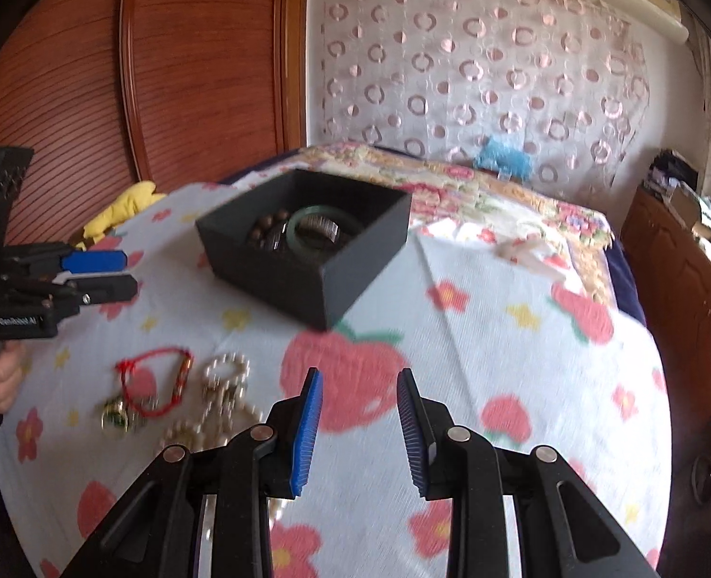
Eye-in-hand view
Which lies at the greater depth: the point at (379, 351) or the point at (440, 206)?
point at (440, 206)
Please determine whether the point at (173, 239) is closer to the camera than the point at (276, 239). Write 1 for yes and 0 for no.
0
Are the camera and the point at (279, 163) less than 76 cm apart? Write 1 for yes and 0 for no.
0
Would the point at (160, 107) be farther from the viewpoint than the point at (239, 92)? Write 1 for yes and 0 for no.
0
